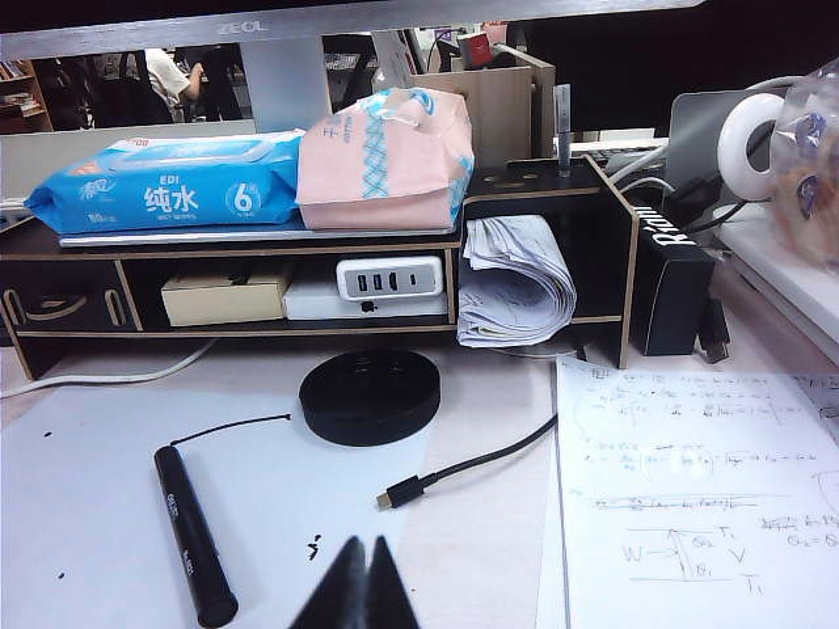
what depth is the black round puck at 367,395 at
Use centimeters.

Approx. 42.0 cm.

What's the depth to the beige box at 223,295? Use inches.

Approx. 17.9 in.

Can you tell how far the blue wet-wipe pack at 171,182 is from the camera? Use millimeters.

Approx. 422 mm.

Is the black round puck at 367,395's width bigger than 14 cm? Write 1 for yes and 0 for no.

0

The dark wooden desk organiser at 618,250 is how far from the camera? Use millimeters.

Approx. 443 mm.

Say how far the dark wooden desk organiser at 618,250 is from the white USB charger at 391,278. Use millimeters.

Approx. 169 mm.

